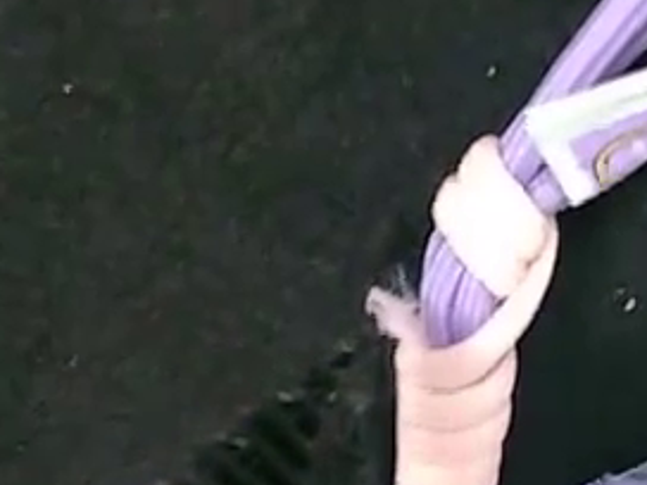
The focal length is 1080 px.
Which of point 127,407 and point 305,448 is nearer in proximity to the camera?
point 305,448

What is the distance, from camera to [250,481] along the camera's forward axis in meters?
0.107

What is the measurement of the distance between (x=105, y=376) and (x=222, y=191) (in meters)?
0.032

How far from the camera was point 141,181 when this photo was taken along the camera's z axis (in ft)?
0.478

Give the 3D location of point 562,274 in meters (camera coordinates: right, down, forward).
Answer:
(0.032, 0.004, 0.143)

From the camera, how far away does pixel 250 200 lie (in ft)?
0.475

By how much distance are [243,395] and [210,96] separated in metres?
0.043

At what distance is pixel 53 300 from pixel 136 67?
3.5 centimetres

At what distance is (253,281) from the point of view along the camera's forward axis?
0.149 meters

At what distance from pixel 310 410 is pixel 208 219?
0.039 m

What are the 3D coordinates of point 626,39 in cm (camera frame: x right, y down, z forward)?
(3.5, -2.4, 12.1)

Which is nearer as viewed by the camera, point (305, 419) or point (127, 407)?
point (305, 419)

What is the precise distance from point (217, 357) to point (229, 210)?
2.2 cm

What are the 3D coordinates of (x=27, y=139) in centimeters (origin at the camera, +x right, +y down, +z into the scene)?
(-3.8, -1.3, 14.5)

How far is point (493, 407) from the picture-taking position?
0.135m

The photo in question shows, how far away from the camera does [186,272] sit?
14.9 cm

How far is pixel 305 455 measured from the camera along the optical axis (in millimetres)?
110

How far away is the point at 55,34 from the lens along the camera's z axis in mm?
140

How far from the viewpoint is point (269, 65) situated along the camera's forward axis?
138 mm

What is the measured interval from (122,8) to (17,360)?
0.052 meters
